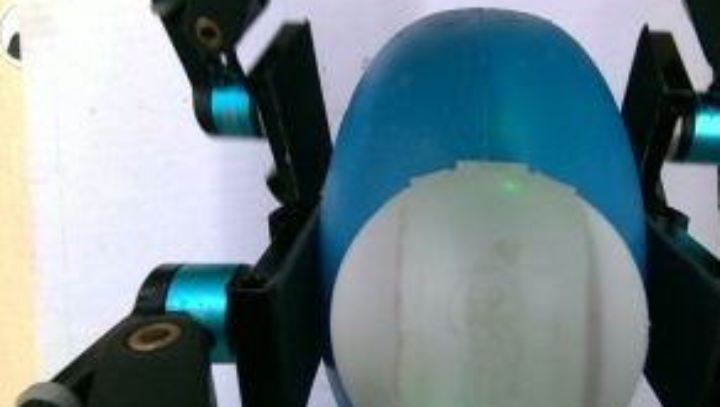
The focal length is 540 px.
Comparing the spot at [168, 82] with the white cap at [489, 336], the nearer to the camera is the white cap at [489, 336].
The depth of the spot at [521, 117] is 7.8cm.
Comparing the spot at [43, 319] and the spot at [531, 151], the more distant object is the spot at [43, 319].
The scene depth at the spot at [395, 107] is 8.5cm.
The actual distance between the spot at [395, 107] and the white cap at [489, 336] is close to 4.3cm.
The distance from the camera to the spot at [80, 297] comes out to 42.3cm.
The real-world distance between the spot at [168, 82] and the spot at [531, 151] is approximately 38.7cm.
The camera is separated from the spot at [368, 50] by 39.2cm.
